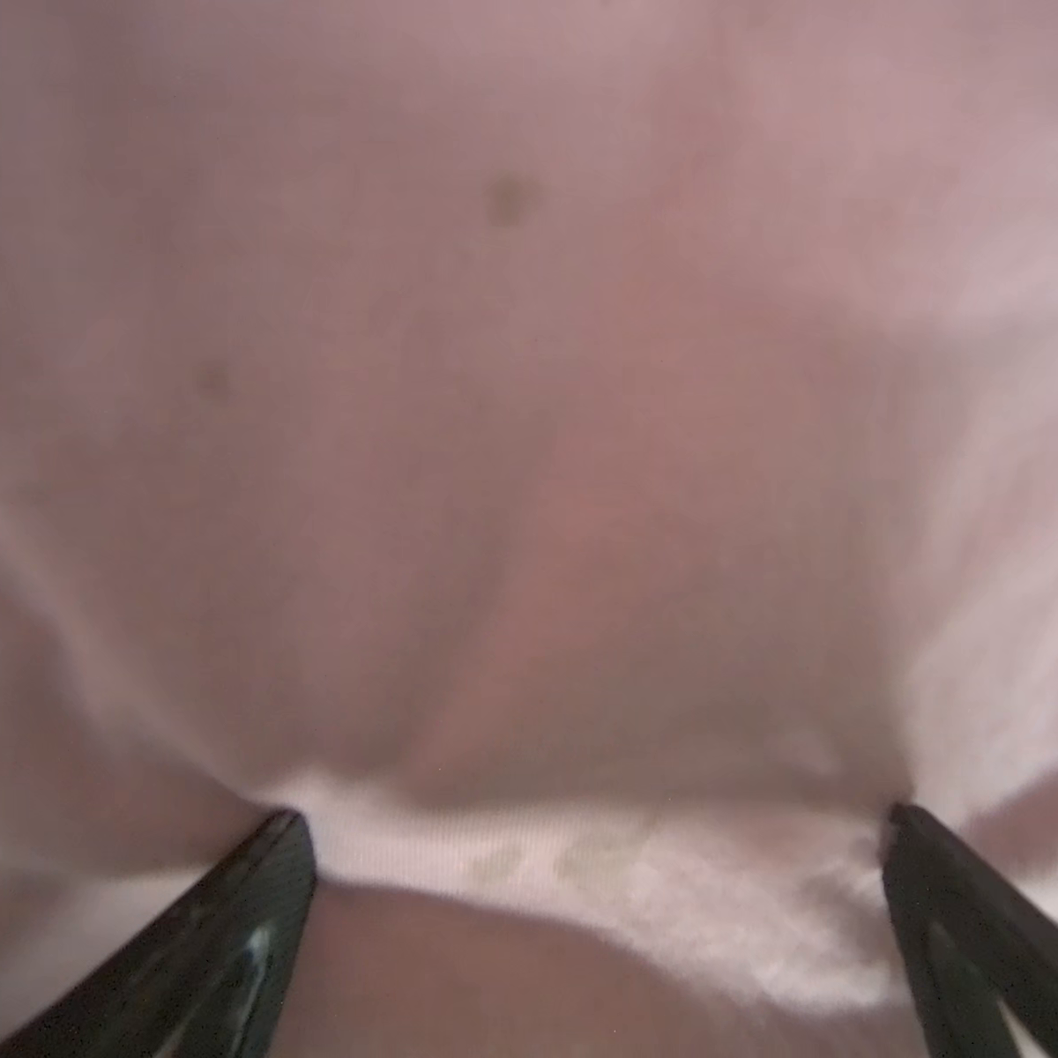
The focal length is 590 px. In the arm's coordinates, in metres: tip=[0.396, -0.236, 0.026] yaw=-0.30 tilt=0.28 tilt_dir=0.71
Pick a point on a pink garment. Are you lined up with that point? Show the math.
Pink garment: pixel (219, 435)
Where the gripper would land: (594, 840)
Gap right in the picture ≈ -0.051 m
Gap up in the picture ≈ 0.062 m
Picture right, in the arm's axes = (cos(yaw), sin(yaw)) = (cos(-0.30), sin(-0.30)) = (0.955, -0.296)
Picture up, in the arm's axes = (-sin(yaw), cos(yaw)) = (0.296, 0.955)
Move = gap right × picture right + gap up × picture up = -0.051 × (0.955, -0.296) + 0.062 × (0.296, 0.955) = (-0.030, 0.074) m
Goal = tip + move = (0.396, -0.236) + (-0.030, 0.074) = (0.366, -0.162) m
Length of the move = √((-0.030)² + 0.074²) = 0.080 m
Lined up (within 0.02 m)? 0.080 ≥ 0.02, so no
